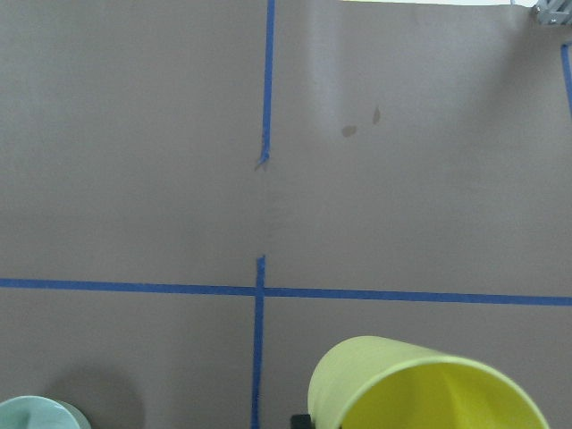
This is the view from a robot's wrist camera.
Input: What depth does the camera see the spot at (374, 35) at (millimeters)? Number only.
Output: 560
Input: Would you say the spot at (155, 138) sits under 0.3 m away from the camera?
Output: no
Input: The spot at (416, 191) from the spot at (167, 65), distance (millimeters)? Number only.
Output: 358
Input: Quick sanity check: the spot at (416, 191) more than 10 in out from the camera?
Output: yes
